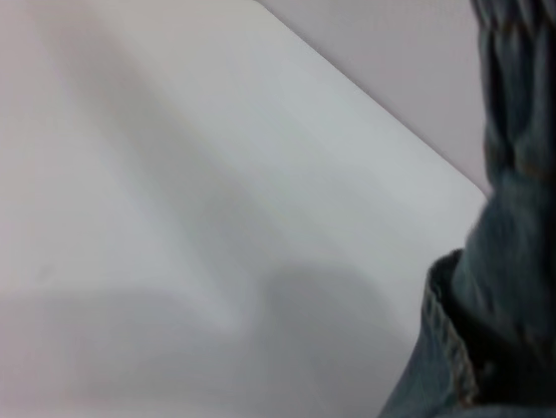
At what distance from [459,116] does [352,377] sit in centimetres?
24.5

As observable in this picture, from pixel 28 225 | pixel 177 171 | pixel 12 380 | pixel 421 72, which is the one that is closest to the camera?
pixel 12 380

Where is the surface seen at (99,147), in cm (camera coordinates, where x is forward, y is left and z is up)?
(38.6, 11.3, 3.9)

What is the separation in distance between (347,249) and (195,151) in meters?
0.12

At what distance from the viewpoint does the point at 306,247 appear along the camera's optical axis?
35.1 centimetres

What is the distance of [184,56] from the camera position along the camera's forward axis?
0.52 meters

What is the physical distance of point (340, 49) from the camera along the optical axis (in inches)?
21.99

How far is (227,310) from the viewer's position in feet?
0.98

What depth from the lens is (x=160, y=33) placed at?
544 millimetres

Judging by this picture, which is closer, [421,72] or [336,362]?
[336,362]

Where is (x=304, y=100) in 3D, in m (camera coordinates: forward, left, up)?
(0.500, -0.022, 0.090)

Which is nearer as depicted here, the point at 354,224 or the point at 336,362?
the point at 336,362

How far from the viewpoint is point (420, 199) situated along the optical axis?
16.47 inches

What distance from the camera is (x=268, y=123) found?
0.46 meters

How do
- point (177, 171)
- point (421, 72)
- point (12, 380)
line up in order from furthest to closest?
point (421, 72), point (177, 171), point (12, 380)

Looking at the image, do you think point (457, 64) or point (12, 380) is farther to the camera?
point (457, 64)

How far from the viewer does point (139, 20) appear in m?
0.56

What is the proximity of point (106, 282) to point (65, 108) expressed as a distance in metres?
0.17

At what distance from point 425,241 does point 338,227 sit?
0.189ft

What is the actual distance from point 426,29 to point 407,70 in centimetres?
3.8

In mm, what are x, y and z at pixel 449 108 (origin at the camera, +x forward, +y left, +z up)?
(456, -131, 77)

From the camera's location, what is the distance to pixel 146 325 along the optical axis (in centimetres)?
28.2

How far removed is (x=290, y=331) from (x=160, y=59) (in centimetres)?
29.5
